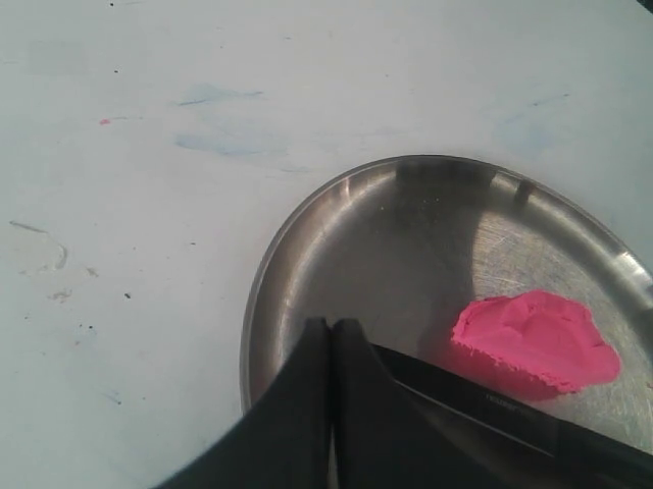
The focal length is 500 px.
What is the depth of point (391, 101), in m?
0.364
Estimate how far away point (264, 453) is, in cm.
6.6
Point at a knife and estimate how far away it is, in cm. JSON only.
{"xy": [574, 445], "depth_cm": 22.3}
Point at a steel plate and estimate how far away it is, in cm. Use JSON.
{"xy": [406, 238], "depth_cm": 28.9}
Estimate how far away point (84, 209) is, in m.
0.252
